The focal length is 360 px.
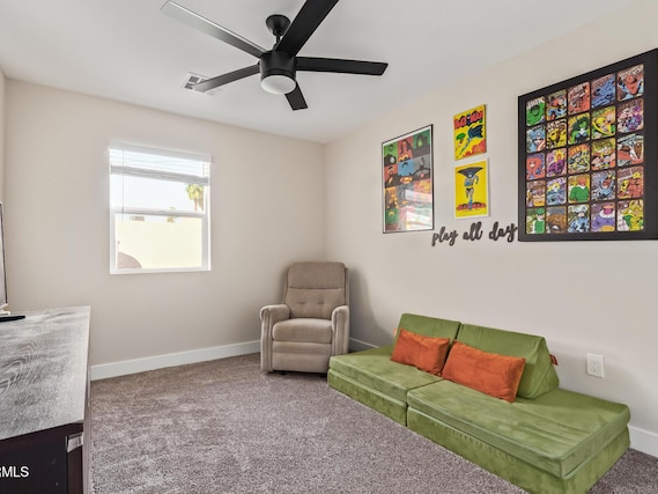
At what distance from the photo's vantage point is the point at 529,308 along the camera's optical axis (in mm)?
2598

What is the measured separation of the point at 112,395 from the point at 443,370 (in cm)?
259

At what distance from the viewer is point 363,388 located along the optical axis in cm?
272

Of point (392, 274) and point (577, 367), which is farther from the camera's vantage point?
point (392, 274)

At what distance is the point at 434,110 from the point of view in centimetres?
326

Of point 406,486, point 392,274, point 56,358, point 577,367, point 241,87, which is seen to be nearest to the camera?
point 56,358

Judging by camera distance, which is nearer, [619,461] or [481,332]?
[619,461]

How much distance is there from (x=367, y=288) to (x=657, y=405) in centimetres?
243

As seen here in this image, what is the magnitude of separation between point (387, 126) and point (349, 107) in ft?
1.58

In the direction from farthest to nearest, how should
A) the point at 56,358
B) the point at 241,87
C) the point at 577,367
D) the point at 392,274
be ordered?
the point at 392,274, the point at 241,87, the point at 577,367, the point at 56,358

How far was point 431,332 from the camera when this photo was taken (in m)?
2.98

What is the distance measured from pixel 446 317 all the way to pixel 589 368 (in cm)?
105

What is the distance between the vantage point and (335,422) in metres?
2.42

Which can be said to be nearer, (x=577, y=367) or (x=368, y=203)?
(x=577, y=367)

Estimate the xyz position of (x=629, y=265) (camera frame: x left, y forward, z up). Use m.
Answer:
(-1.75, 2.16, -0.11)

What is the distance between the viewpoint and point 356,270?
415 cm

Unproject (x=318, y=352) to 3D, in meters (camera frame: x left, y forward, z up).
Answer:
(0.10, 3.25, -0.95)

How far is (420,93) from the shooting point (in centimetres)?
326

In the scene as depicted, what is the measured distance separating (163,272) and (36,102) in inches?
70.1

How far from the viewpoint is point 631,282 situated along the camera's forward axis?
215 centimetres

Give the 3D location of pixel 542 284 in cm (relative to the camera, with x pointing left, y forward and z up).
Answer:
(-147, 252, -25)

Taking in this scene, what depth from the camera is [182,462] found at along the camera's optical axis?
195cm

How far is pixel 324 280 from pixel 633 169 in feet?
8.76
